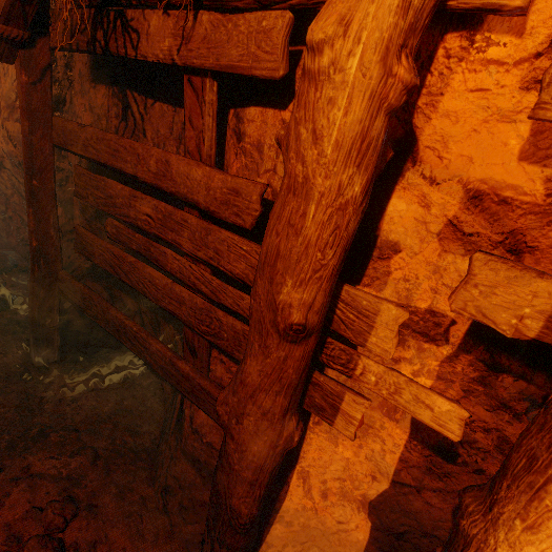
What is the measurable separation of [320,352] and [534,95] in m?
1.32

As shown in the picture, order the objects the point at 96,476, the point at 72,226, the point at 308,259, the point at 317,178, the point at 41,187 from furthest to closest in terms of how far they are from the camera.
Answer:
the point at 72,226
the point at 41,187
the point at 96,476
the point at 308,259
the point at 317,178

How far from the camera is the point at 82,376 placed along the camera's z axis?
3.35 meters

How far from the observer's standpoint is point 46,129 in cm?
262

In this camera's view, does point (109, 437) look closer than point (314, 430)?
No

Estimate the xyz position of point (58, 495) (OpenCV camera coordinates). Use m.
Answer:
(-1.50, 1.51, 2.28)

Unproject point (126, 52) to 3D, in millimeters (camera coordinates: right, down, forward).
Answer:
(-904, -1354, 2013)

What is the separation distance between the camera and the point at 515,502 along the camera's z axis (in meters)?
1.07

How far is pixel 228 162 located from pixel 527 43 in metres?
1.48

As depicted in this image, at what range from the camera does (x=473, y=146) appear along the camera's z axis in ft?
4.60

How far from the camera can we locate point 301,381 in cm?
159

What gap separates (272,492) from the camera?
2.25 metres

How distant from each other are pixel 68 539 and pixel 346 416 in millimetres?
1975

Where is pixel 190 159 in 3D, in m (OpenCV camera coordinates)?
(-0.49, -0.68, 1.94)

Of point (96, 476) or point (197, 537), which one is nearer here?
point (197, 537)

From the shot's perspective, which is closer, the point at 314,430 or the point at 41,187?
the point at 314,430

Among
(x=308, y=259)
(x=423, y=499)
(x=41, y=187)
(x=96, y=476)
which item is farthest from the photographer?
(x=41, y=187)

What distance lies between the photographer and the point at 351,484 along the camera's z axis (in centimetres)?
221

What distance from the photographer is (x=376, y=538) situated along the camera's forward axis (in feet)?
7.36

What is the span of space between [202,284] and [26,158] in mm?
1872

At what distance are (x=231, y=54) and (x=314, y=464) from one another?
243 cm

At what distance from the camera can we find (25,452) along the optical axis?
251cm

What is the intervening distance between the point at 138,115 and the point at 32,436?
8.91ft
